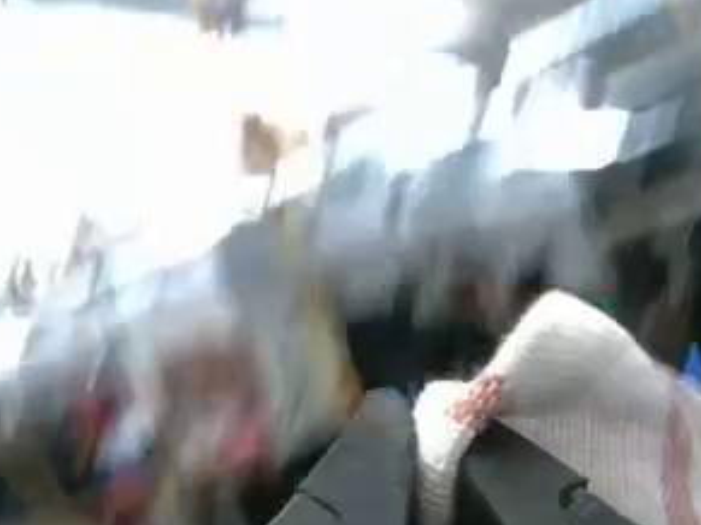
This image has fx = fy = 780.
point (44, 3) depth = 2.82 m
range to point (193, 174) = 2.83 m
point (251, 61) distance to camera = 2.95 m
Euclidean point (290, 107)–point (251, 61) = 0.22 m
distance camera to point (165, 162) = 2.82 m
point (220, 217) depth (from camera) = 2.81 m
